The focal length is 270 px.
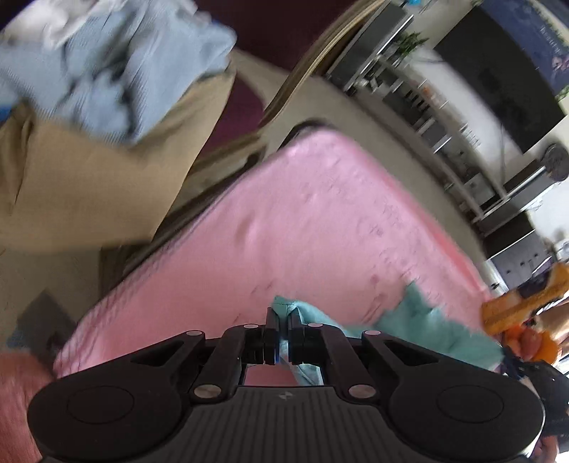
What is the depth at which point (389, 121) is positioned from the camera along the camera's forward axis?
6.549 feet

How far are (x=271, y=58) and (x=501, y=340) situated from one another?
798 mm

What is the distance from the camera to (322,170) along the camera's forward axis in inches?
16.67

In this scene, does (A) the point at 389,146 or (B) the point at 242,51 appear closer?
(B) the point at 242,51

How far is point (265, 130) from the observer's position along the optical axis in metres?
0.409

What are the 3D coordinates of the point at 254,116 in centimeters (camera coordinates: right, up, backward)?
(-4.9, 20.3, -36.1)

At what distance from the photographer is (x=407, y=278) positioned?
404mm

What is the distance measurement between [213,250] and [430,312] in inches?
10.63

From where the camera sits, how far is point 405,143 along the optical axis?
205.9 cm

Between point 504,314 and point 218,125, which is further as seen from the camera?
point 504,314

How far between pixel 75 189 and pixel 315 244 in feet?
0.881

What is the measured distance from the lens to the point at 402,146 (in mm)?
1989

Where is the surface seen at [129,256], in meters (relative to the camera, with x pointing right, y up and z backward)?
(-0.153, -0.005, -0.226)

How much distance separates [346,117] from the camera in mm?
1682

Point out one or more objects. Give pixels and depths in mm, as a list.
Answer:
- pink worktop (302, 228): 334 mm
- light blue garment (117, 71): 151 mm

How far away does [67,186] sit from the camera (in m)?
0.134

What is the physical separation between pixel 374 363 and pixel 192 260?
201mm

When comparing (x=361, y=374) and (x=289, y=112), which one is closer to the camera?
(x=361, y=374)
